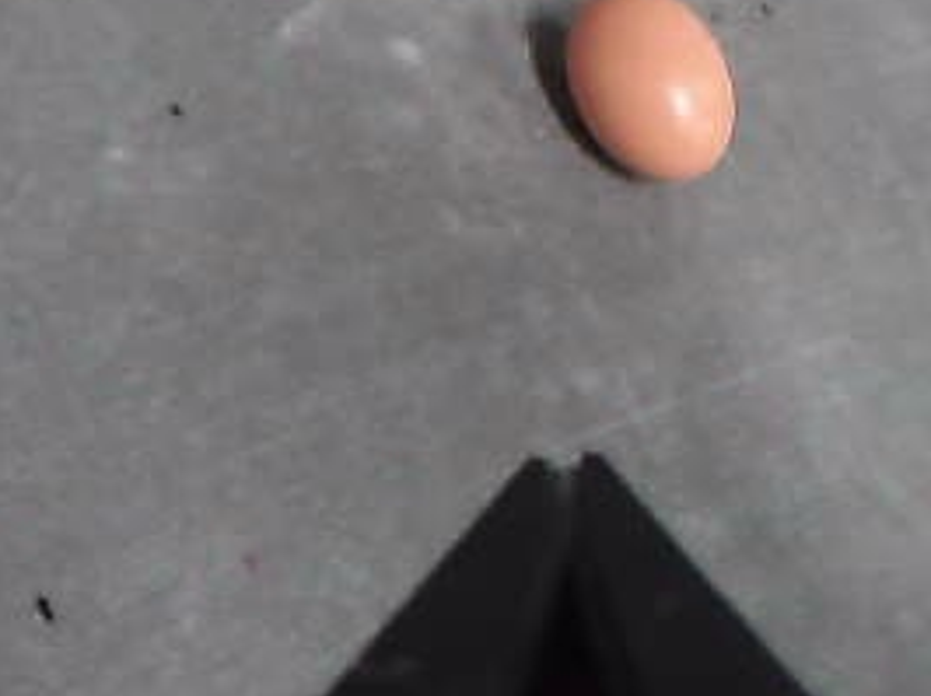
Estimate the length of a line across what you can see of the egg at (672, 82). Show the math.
Actual span ≈ 4.8 cm
Edges: (565, 82), (733, 82)
Span in pixels = 733 − 565 = 168 px
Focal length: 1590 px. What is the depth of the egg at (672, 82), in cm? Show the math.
Depth = focal length × actual span ÷ span in pixels = 1590 × 4.8 ÷ 168 = 45.4 cm
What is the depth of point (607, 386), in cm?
41.2
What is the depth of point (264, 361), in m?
0.364
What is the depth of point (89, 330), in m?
0.346
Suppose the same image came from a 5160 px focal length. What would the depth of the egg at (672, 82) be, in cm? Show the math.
Depth = focal length × actual span ÷ span in pixels = 5160 × 4.8 ÷ 168 = 147.4 cm
